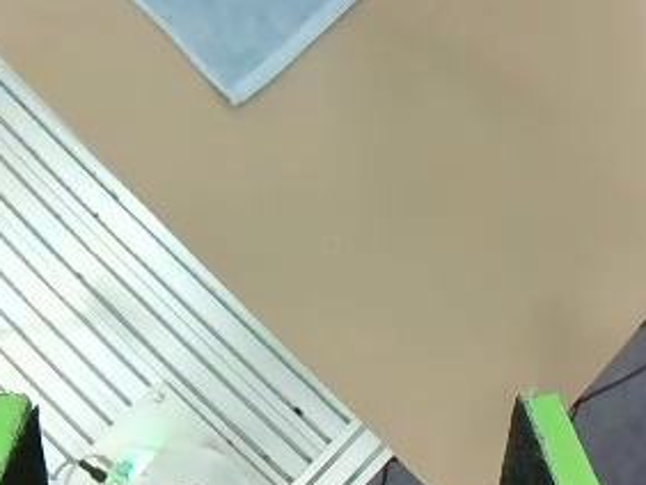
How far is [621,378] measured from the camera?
168.3cm

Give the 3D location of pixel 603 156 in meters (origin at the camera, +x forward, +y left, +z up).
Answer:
(0.791, -0.279, 0.082)

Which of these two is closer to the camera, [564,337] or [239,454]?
[564,337]

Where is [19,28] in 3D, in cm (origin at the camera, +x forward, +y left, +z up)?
(75.2, 29.3, 20.8)

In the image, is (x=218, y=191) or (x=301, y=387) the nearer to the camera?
(x=218, y=191)

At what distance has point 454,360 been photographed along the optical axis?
0.760m

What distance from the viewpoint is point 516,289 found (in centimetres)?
77.0

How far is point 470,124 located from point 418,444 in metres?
0.304

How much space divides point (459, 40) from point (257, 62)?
0.198m

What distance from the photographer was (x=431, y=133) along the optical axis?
0.777 metres

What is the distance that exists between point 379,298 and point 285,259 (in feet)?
0.304

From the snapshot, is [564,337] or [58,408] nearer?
[564,337]

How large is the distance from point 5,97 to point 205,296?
0.320 meters

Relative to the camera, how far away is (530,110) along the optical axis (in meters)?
0.789

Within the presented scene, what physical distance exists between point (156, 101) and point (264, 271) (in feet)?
0.615

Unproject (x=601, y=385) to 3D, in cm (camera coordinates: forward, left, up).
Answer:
(167.9, -59.0, -30.4)

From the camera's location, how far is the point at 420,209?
77.0 centimetres

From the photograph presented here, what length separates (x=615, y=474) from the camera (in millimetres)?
1664

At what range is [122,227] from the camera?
2.882ft

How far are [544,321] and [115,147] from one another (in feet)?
1.423

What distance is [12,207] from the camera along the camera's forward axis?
0.871 m
